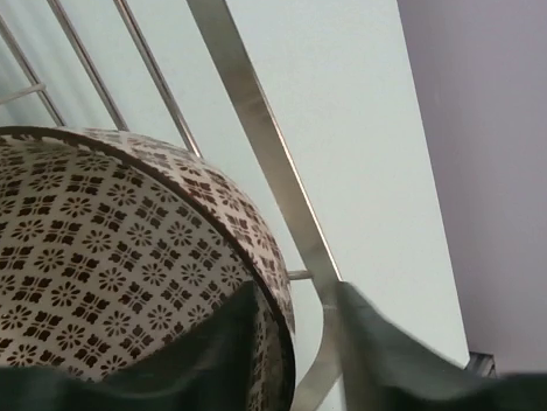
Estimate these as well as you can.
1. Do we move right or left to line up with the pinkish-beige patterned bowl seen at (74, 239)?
Should be left.
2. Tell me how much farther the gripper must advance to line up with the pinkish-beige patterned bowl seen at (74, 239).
Around 1.5 cm to go.
